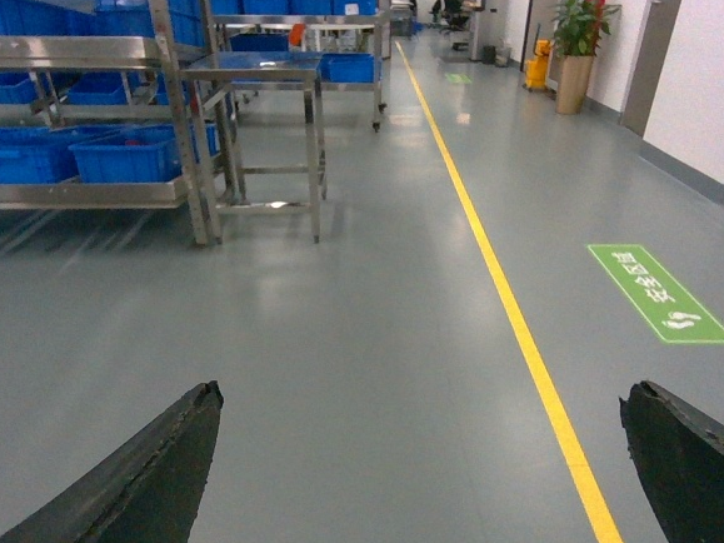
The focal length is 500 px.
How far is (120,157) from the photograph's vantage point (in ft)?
6.75

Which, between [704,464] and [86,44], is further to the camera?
[86,44]

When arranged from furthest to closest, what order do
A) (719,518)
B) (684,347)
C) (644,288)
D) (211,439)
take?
(644,288)
(684,347)
(211,439)
(719,518)

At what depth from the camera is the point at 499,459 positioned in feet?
4.24

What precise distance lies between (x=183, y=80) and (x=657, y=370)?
2.13 meters

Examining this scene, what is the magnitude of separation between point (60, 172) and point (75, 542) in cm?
249.5

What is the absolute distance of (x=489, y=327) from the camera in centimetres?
180.0

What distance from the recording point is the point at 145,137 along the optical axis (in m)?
2.44

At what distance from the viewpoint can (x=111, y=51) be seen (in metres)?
1.82

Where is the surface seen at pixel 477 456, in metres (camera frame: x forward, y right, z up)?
(1.300, 0.303, -0.488)

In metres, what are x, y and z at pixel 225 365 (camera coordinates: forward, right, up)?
(1.634, -0.443, -0.309)

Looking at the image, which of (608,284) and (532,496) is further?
(608,284)

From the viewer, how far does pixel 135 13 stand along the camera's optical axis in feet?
7.26

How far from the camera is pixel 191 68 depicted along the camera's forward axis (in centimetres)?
207.4

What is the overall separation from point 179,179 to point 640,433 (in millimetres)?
2278

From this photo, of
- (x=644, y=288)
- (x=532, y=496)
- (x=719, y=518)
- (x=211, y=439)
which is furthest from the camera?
(x=644, y=288)

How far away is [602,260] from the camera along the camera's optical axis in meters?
2.25

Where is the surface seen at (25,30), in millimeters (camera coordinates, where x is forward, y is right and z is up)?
(1968, -1288, 924)

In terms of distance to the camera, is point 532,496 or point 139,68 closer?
point 532,496

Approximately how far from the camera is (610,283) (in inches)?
81.57

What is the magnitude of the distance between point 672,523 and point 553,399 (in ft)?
5.01

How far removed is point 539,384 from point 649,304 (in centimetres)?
73.9
